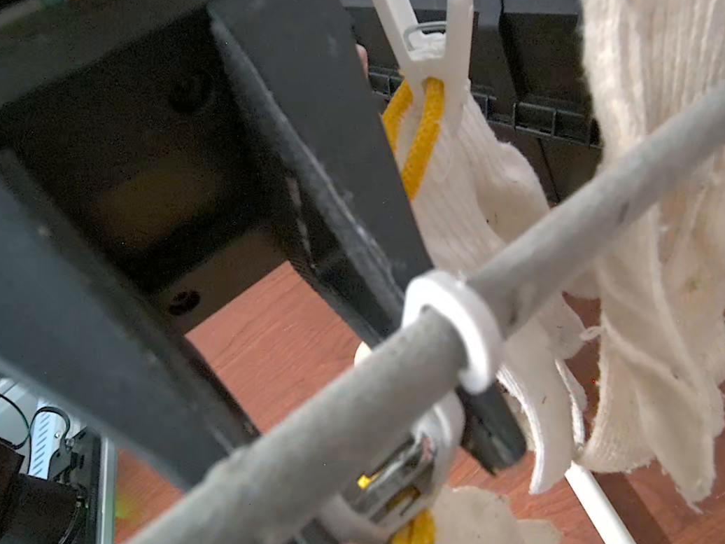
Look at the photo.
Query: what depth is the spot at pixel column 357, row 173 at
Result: 2.9 inches
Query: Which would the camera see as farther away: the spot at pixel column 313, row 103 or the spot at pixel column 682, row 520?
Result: the spot at pixel column 682, row 520
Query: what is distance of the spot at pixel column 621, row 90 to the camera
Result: 3.5 inches
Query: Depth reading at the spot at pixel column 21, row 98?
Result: 2.7 inches
